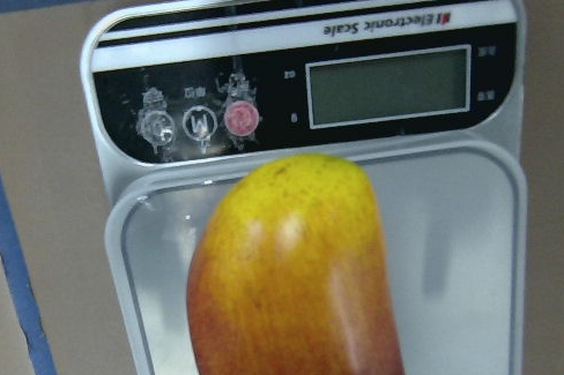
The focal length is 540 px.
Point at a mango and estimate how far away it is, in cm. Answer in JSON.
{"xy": [295, 339], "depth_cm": 13.1}
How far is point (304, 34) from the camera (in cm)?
17.8
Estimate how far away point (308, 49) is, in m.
0.18
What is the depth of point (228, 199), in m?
0.15
